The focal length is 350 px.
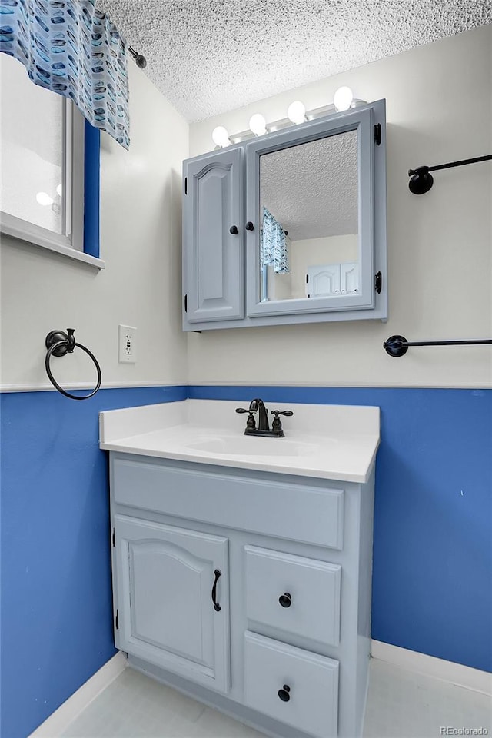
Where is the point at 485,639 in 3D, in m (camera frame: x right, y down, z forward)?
(0.80, 0.90, 1.18)

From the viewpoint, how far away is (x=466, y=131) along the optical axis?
3.97ft

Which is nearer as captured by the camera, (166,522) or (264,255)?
(166,522)

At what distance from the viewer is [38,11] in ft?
2.93

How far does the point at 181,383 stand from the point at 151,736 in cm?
116

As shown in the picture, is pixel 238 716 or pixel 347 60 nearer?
pixel 238 716

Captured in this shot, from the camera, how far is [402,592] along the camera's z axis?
128cm

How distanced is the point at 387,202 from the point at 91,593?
170 cm

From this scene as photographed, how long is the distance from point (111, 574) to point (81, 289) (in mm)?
973

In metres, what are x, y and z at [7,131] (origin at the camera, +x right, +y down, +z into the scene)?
(-0.66, -0.65, 0.98)

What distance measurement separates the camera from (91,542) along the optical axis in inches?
45.7

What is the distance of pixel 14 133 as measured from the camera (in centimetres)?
100

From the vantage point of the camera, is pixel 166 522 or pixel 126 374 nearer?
pixel 166 522

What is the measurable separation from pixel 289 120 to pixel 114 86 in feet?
2.14

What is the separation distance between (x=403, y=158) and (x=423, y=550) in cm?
141

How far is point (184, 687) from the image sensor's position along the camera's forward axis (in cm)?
115

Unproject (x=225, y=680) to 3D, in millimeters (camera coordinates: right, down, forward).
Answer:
(-59, 898, 1022)

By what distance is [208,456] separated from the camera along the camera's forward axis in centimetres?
102

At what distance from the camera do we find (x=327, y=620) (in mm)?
877

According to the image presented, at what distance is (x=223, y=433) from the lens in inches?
57.0

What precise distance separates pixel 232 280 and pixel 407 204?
696mm
